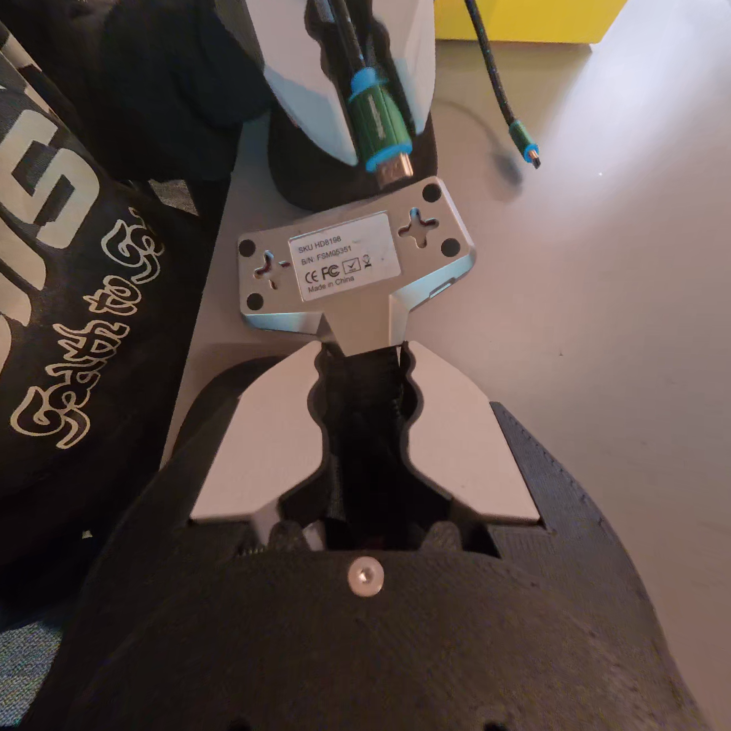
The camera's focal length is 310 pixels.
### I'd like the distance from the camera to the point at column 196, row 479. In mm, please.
around 69 mm

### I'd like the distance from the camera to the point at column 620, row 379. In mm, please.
around 191 mm

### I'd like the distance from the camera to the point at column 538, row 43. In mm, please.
around 327 mm

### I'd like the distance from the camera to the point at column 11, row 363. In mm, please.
around 167 mm

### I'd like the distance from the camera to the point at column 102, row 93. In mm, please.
around 228 mm

